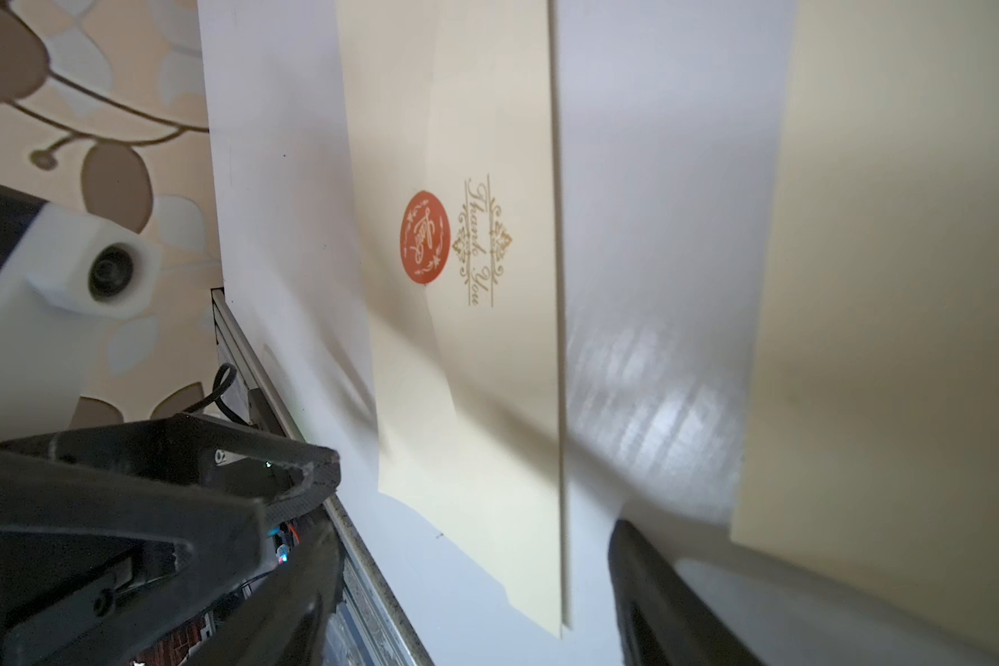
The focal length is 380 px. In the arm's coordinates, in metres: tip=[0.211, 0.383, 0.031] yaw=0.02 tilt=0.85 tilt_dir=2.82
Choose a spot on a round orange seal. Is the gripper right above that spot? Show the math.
Round orange seal: pixel (423, 231)
Spot straight below the gripper: (541, 497)
Offset right in the picture ≈ -0.054 m
Offset up in the picture ≈ 0.074 m
Picture right, in the arm's axes = (cos(yaw), sin(yaw)) = (cos(0.02), sin(0.02)) = (1.000, 0.020)
Picture up, in the arm's axes = (-sin(yaw), cos(yaw)) = (-0.020, 1.000)
Move = offset right · picture right + offset up · picture up = -0.054 · (1.000, 0.020) + 0.074 · (-0.020, 1.000) = (-0.055, 0.073) m
Target = tip + move = (0.211, 0.383) + (-0.055, 0.073) = (0.156, 0.456) m
Distance to move = √((-0.055)² + 0.073²) = 0.091 m
Lined up (within 0.02 m)? 0.091 ≥ 0.02, so no
